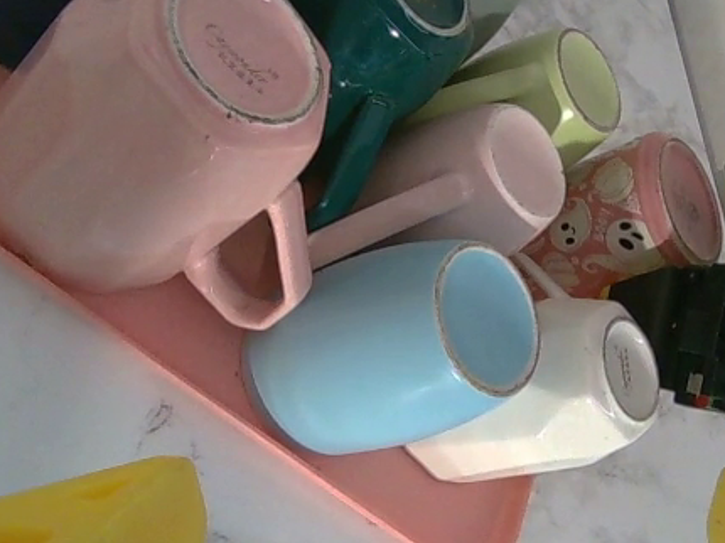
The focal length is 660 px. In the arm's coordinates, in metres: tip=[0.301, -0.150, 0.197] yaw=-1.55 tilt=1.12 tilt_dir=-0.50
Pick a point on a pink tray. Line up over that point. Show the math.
Pink tray: pixel (462, 525)
Spot straight below the gripper: (57, 523)
Gap right in the image ≈ 0.191 m
Gap up in the image ≈ 0.007 m
Image right, in the arm's axes = (cos(yaw), sin(yaw)) = (cos(-1.55), sin(-1.55)) = (0.021, -1.000)
Image up, in the arm's axes = (-sin(yaw), cos(yaw)) = (1.000, 0.021)
Move = gap right × image right + gap up × image up = 0.191 × (0.021, -1.000) + 0.007 × (1.000, 0.021) = (0.011, -0.191) m
New position = tip + move = (0.301, -0.150) + (0.011, -0.191) = (0.312, -0.341) m
Distance to move = √(0.011² + (-0.191)²) = 0.191 m
Already lined up (within 0.02 m)? 0.191 ≥ 0.02, so no
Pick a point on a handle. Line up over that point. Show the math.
Handle: pixel (241, 309)
Spot straight below the gripper: (57, 523)
Gap right in the image ≈ 0.044 m
Gap up in the image ≈ 0.081 m
Image right, in the arm's axes = (cos(yaw), sin(yaw)) = (cos(-1.55), sin(-1.55)) = (0.021, -1.000)
Image up, in the arm's axes = (-sin(yaw), cos(yaw)) = (1.000, 0.021)
Move = gap right × image right + gap up × image up = 0.044 × (0.021, -1.000) + 0.081 × (1.000, 0.021) = (0.082, -0.042) m
New position = tip + move = (0.301, -0.150) + (0.082, -0.042) = (0.383, -0.192) m
Distance to move = √(0.082² + (-0.042)²) = 0.092 m
Already lined up (within 0.02 m)? 0.092 ≥ 0.02, so no
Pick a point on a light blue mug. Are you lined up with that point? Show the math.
Light blue mug: pixel (413, 336)
Spot straight below the gripper: (57, 523)
Gap right in the image ≈ 0.069 m
Gap up in the image ≈ 0.061 m
Image right, in the arm's axes = (cos(yaw), sin(yaw)) = (cos(-1.55), sin(-1.55)) = (0.021, -1.000)
Image up, in the arm's axes = (-sin(yaw), cos(yaw)) = (1.000, 0.021)
Move = gap right × image right + gap up × image up = 0.069 × (0.021, -1.000) + 0.061 × (1.000, 0.021) = (0.062, -0.068) m
New position = tip + move = (0.301, -0.150) + (0.062, -0.068) = (0.363, -0.218) m
Distance to move = √(0.062² + (-0.068)²) = 0.092 m
Lined up (within 0.02 m)? 0.092 ≥ 0.02, so no
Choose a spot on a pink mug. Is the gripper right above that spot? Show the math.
Pink mug: pixel (155, 123)
Spot straight below the gripper: (57, 523)
Gap right in the image ≈ -0.026 m, after correcting for the viewing angle (in raw pixels, the point is right of the landing spot)
Gap up in the image ≈ 0.093 m
Image right, in the arm's axes = (cos(yaw), sin(yaw)) = (cos(-1.55), sin(-1.55)) = (0.021, -1.000)
Image up, in the arm's axes = (-sin(yaw), cos(yaw)) = (1.000, 0.021)
Move = gap right × image right + gap up × image up = -0.026 × (0.021, -1.000) + 0.093 × (1.000, 0.021) = (0.092, 0.028) m
New position = tip + move = (0.301, -0.150) + (0.092, 0.028) = (0.393, -0.122) m
Distance to move = √(0.092² + 0.028²) = 0.096 m
Lined up (within 0.02 m)? 0.096 ≥ 0.02, so no
